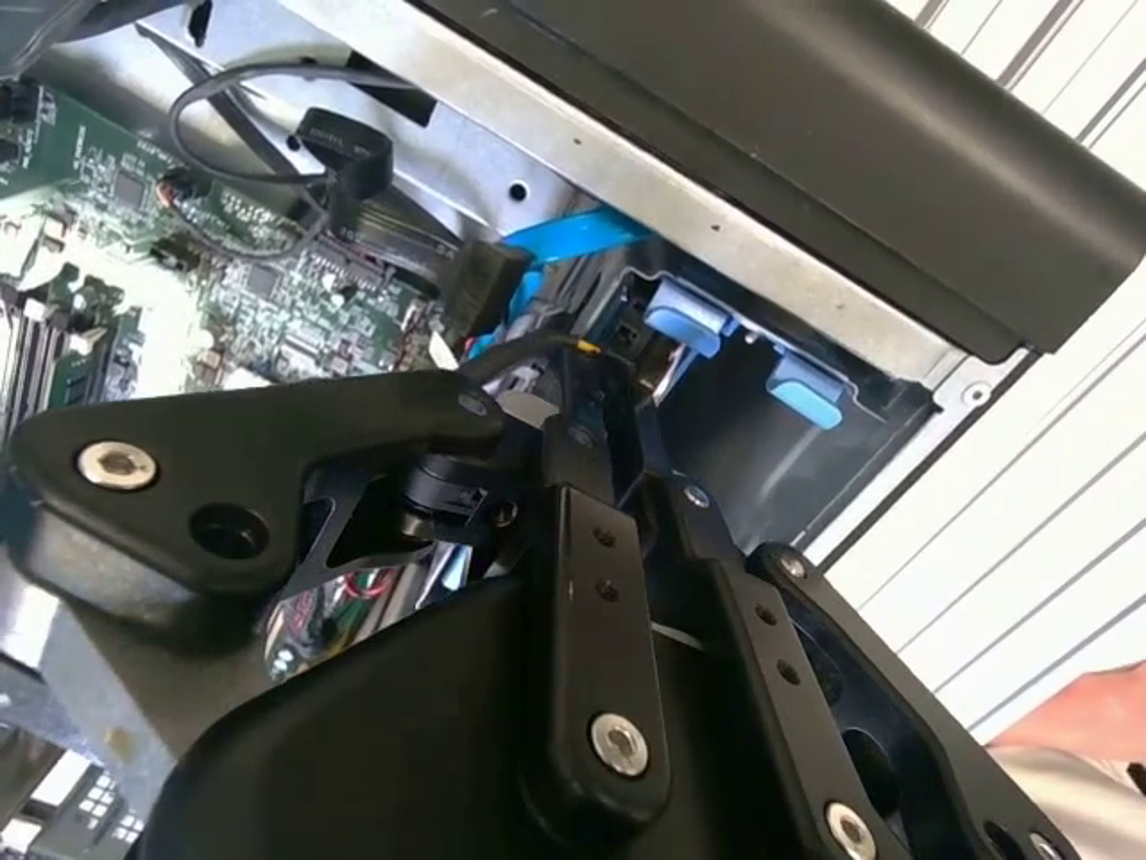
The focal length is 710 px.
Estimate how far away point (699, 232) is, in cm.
12.5
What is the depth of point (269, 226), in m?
0.284
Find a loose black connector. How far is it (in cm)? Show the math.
Pixel: (486, 282)
Endpoints: (450, 343), (500, 246)
Size in pixels = √((500 - 450)² + (343 - 246)²) = 109 px
True size ≈ 1.7 cm
Depth = focal length × true size / size in pixels = 710 × 1.7 / 109 = 11.1 cm
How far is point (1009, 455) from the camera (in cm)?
31.8
